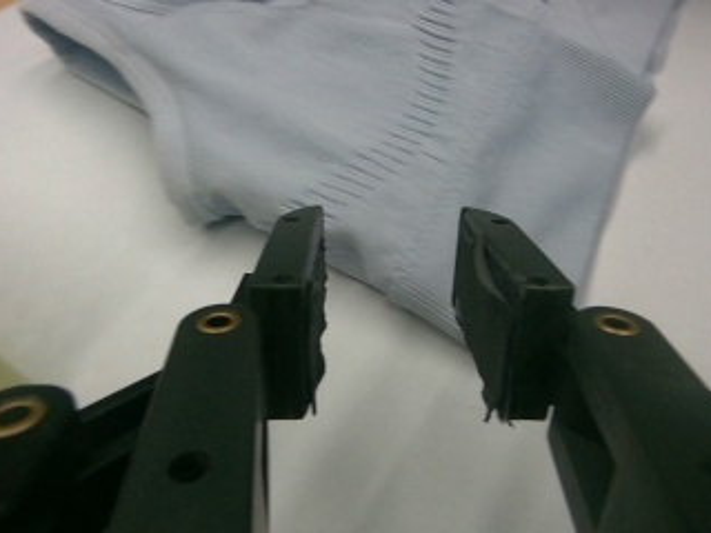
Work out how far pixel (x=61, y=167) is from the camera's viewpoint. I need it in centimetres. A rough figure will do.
Roughly 23 cm from the viewpoint.
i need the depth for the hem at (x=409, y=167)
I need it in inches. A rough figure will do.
Close to 7 in.
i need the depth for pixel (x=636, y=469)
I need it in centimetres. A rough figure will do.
Somewhere near 5 cm.
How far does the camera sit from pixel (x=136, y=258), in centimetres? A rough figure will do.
Estimated at 19 cm.
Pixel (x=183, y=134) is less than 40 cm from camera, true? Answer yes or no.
yes
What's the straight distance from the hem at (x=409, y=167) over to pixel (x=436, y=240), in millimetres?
31 mm
